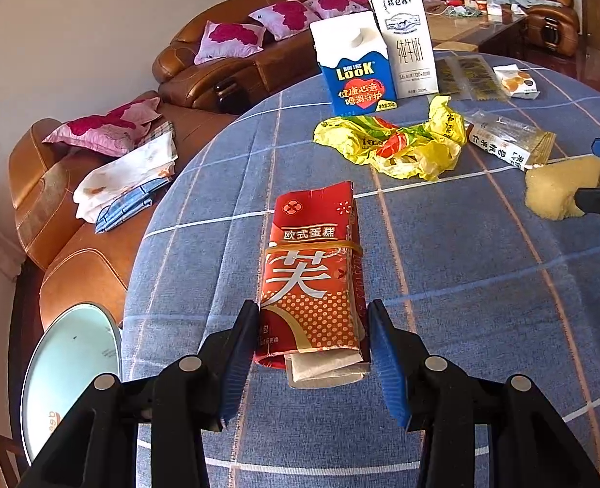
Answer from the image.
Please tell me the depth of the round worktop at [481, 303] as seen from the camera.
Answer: 143 millimetres
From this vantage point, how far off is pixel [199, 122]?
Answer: 1089 millimetres
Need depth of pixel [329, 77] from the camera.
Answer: 276 millimetres
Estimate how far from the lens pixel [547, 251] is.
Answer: 141 millimetres
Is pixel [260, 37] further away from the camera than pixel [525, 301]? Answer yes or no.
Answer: yes
